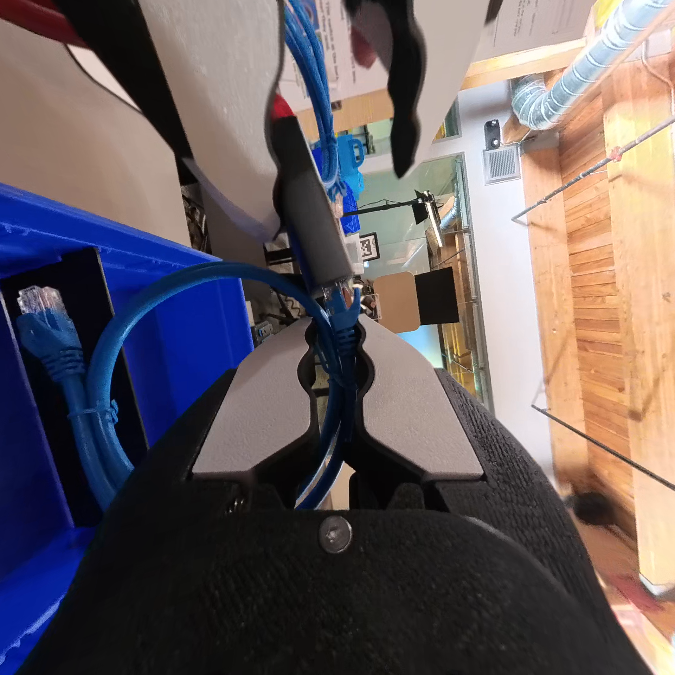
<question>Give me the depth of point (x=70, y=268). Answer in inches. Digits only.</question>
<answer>7.0</answer>
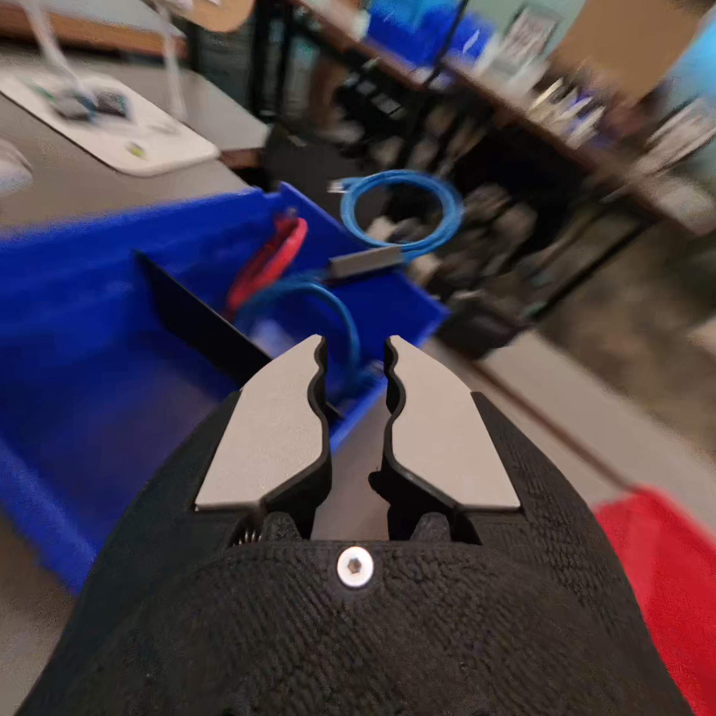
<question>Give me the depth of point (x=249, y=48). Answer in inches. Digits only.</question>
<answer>110.7</answer>
